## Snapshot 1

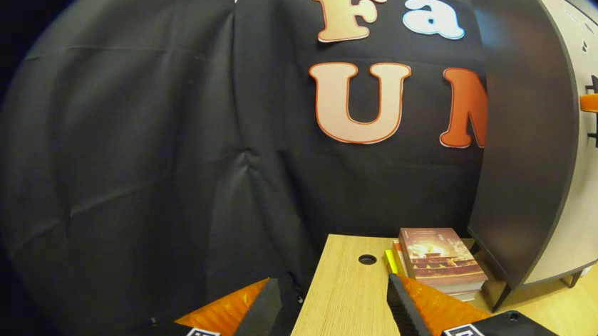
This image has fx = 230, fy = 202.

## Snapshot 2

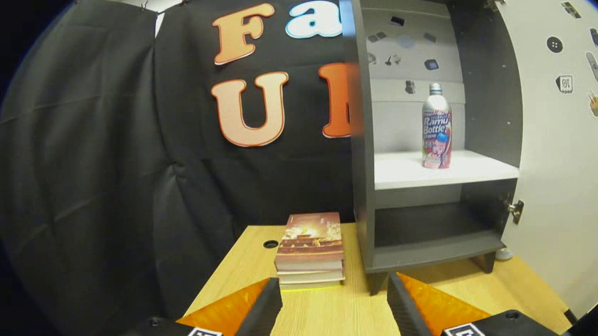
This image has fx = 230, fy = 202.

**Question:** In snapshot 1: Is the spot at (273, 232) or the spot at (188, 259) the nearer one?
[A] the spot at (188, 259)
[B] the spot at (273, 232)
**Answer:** A

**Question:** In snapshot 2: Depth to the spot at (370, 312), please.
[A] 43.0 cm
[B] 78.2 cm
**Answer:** A

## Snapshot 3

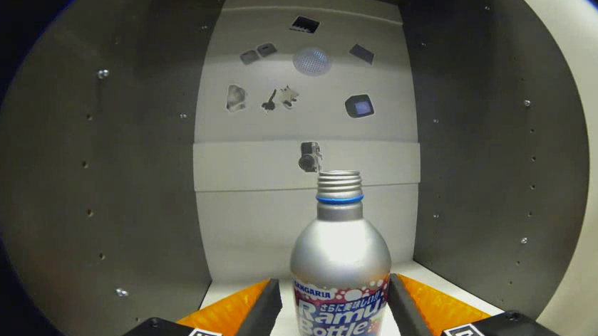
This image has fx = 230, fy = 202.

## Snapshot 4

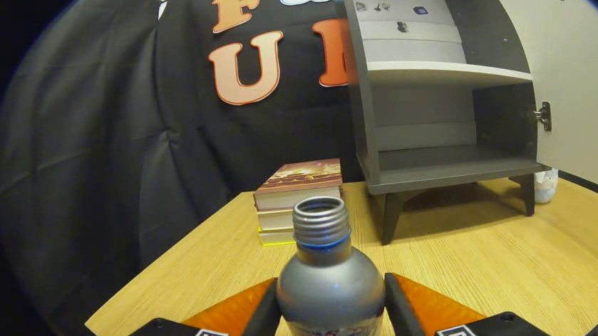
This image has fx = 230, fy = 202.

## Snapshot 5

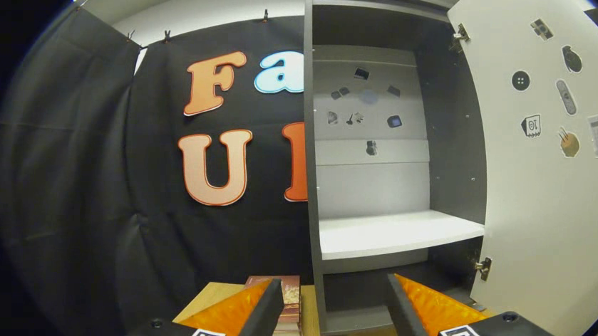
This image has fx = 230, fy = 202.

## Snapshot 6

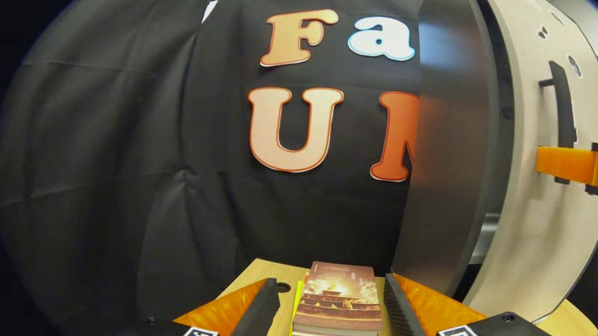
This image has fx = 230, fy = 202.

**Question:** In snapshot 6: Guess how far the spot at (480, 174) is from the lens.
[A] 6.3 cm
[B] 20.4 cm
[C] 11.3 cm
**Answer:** B

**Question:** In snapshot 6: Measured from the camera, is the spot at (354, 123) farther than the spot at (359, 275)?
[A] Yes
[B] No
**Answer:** A

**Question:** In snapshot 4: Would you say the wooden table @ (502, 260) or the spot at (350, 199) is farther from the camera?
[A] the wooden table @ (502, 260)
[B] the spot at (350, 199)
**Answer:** B

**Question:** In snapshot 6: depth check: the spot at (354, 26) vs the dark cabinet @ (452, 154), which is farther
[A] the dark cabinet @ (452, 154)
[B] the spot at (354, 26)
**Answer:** B

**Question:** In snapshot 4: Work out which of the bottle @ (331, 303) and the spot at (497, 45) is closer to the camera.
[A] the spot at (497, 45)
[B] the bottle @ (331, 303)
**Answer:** B

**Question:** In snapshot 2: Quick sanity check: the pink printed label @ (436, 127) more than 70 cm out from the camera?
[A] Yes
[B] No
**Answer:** B

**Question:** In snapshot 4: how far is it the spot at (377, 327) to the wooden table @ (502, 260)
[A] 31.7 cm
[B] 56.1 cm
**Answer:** A

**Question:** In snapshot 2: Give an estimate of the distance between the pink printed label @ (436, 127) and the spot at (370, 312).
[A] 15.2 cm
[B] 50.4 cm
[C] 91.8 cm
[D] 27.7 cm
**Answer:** B

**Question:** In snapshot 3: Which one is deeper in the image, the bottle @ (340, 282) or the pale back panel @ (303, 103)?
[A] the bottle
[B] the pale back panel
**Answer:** B

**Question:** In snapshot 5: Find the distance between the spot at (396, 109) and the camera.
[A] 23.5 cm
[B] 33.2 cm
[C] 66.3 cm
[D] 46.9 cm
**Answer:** C

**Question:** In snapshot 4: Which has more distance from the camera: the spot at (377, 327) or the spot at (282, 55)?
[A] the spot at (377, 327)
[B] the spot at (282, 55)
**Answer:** B

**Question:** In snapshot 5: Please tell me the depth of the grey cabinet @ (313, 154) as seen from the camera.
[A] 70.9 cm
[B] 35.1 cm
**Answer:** B

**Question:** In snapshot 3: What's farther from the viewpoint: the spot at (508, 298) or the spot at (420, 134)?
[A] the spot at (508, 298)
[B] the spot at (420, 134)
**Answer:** B

